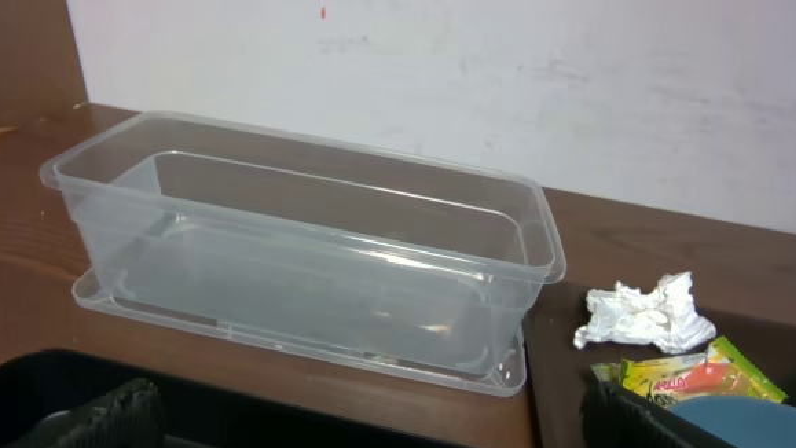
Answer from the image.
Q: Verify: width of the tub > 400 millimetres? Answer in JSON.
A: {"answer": false}
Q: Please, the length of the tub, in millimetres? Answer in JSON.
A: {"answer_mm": 289}
